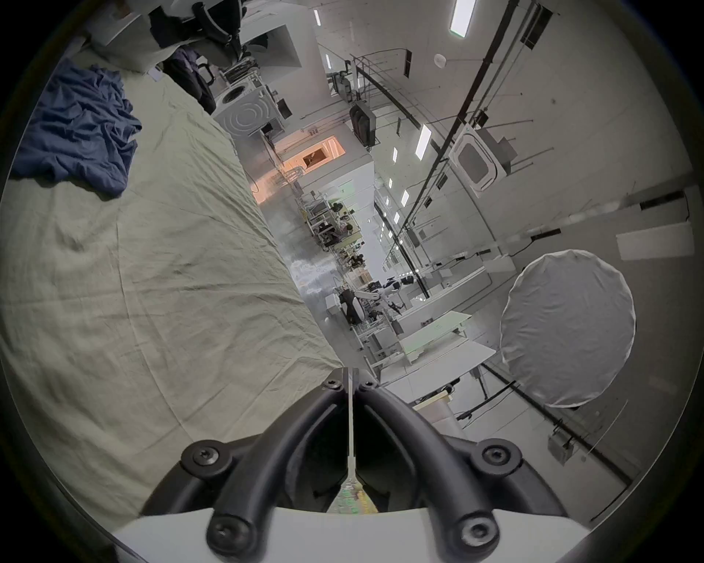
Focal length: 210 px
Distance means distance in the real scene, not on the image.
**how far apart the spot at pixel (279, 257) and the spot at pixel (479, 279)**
Close to 226.7 inches.

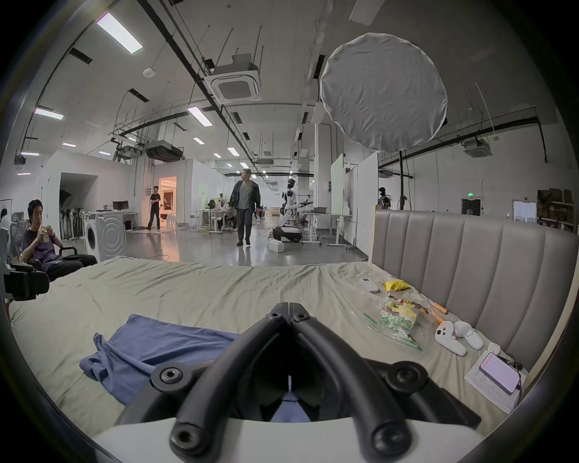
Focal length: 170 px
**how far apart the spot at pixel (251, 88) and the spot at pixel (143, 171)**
Close to 235.7 inches.

